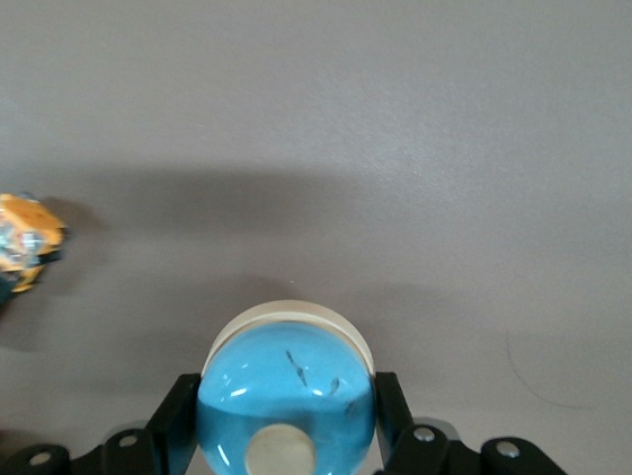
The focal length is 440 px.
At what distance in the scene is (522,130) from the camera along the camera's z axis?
207 millimetres

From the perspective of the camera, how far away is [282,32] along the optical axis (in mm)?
198

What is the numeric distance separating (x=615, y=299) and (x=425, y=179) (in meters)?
0.116

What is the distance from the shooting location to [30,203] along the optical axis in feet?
0.649

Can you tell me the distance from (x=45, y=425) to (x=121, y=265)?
0.305 ft

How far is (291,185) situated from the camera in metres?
0.207

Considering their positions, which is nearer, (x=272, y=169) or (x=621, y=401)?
(x=272, y=169)

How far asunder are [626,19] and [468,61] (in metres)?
0.076

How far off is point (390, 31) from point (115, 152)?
0.458ft

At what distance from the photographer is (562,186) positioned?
0.211 metres

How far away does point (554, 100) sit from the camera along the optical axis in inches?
8.07

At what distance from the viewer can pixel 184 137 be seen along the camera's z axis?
20.3 centimetres

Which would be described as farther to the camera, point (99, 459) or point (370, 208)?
point (370, 208)

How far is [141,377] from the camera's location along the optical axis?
0.716 feet

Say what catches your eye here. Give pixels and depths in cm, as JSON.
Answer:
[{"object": "blue dome bell", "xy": [286, 405], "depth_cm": 12.1}]

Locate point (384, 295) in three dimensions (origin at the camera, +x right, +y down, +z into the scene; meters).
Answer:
(0.034, 0.028, 0.216)

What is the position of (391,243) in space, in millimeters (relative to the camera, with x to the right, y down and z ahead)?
(37, 3, 212)

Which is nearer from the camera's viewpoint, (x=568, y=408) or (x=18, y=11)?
(x=18, y=11)
